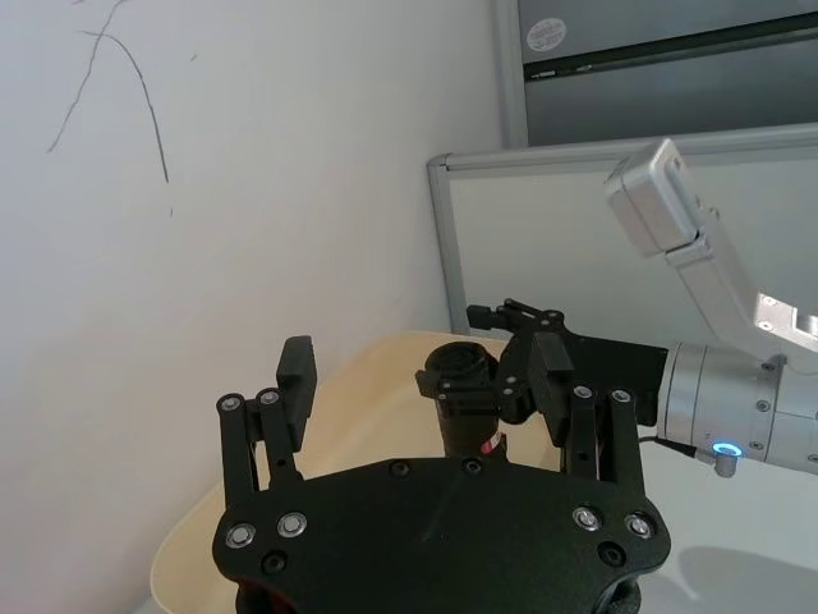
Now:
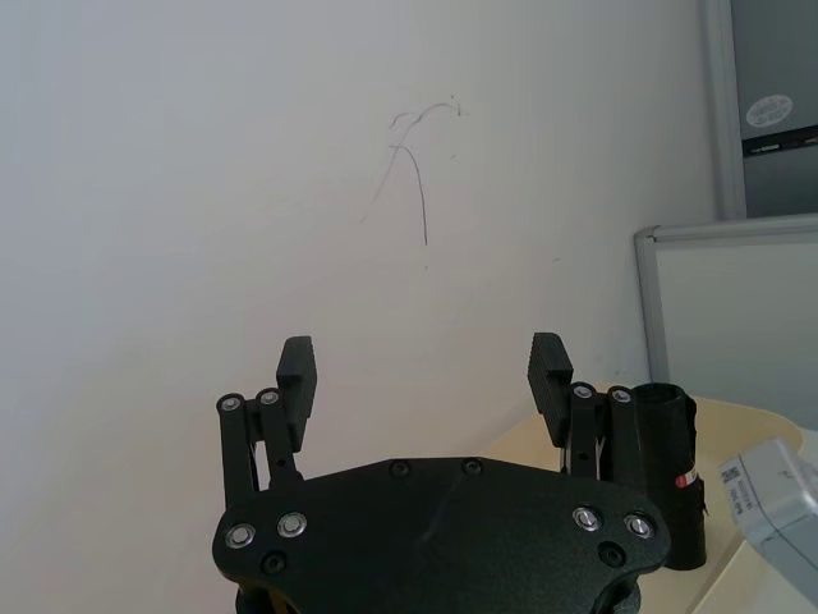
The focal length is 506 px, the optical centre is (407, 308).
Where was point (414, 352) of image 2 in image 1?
[168, 323]
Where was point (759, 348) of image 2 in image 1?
[544, 275]
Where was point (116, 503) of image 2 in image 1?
out of view
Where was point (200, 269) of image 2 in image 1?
out of view
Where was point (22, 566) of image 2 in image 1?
out of view
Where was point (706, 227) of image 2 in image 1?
[495, 153]
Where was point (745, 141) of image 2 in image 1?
[526, 65]
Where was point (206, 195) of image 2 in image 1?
out of view
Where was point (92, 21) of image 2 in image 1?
out of view
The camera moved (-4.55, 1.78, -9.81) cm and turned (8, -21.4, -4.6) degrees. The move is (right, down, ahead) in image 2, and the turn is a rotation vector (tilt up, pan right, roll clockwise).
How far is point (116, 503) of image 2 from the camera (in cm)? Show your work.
Match in image 1: out of view, so can't triangulate
Depth by eye ≈ 37.5 cm
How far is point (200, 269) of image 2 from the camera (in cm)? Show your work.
Match in image 1: out of view, so can't triangulate
Depth by eye ≈ 40.7 cm
